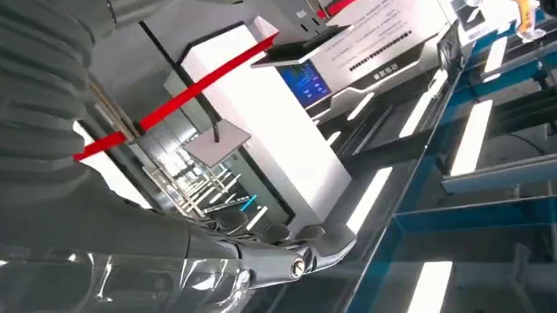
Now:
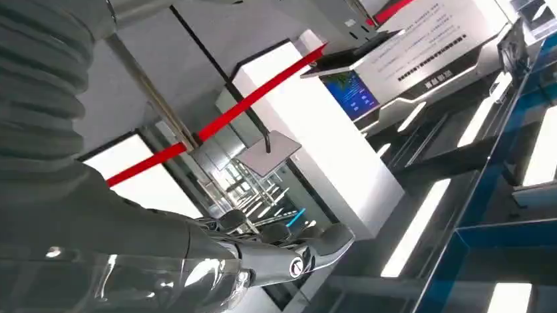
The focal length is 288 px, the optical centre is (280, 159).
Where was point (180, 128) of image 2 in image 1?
[119, 116]
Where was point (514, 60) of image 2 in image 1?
[450, 59]
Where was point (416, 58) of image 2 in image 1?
[367, 49]
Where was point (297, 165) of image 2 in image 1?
[249, 152]
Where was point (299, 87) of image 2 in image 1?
[251, 74]
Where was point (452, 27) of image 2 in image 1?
[400, 22]
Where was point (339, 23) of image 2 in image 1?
[291, 14]
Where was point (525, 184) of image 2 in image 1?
[452, 173]
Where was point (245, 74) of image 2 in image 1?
[195, 56]
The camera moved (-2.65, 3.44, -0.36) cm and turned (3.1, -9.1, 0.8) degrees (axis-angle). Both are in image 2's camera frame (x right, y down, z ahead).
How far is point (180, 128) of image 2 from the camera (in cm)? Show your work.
Match in image 1: (119, 116)
Lens distortion: small
Corrected for the turn = (119, 116) rotated by (-3.1, 9.1, -0.8) degrees = (175, 136)
Parallax in y = 136 - 128 = 8 px, too small to triangulate
Depth by eye ≈ 119.1 cm
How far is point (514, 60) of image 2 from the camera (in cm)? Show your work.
Match in image 1: (450, 59)
Lens distortion: small
Corrected for the turn = (450, 59) rotated by (-3.1, 9.1, -0.8) degrees = (513, 63)
Parallax in y = 63 - 60 = 3 px, too small to triangulate
Depth by eye ≈ 388.8 cm
